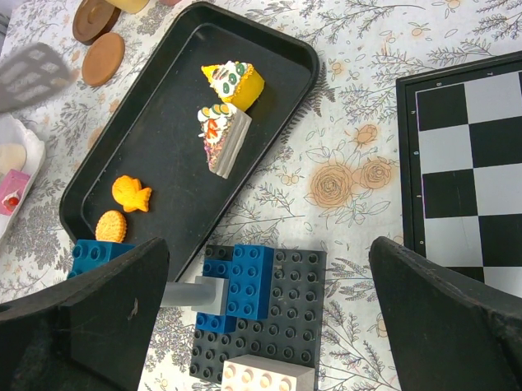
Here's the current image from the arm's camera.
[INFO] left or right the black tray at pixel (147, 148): left
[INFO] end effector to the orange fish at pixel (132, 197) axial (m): 0.20
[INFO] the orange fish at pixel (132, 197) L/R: left
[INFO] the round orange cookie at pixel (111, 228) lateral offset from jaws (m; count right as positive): -0.20
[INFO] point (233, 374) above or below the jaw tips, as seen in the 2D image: below
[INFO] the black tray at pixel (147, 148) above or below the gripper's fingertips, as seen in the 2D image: above
